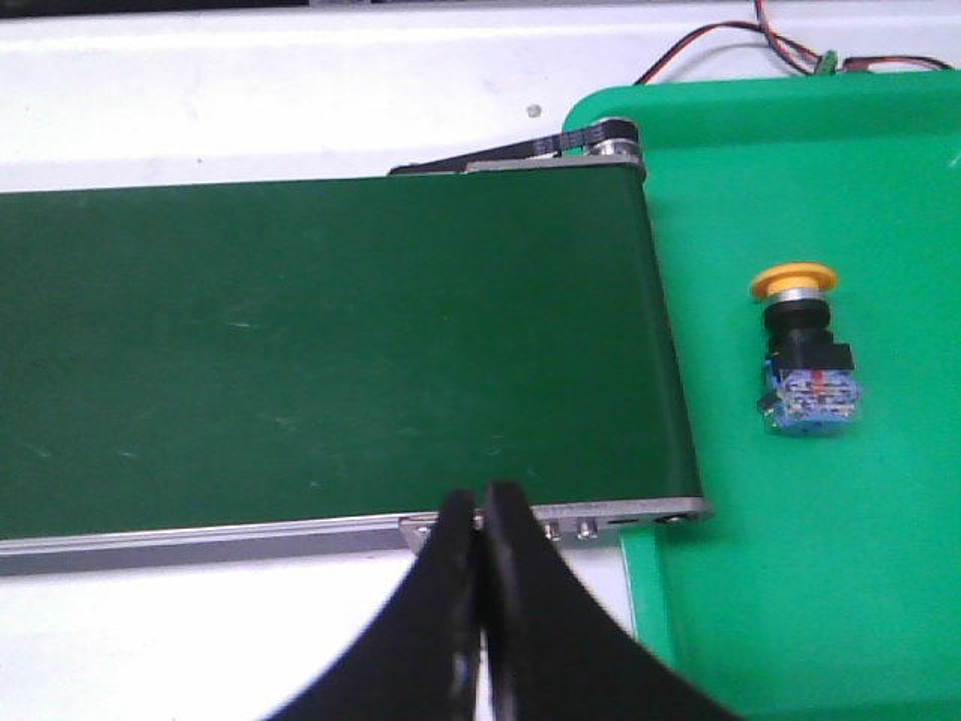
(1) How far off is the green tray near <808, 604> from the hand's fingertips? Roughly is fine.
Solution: 0.25 m
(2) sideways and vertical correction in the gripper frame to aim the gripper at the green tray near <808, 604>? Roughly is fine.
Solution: 0.14 m right and 0.14 m down
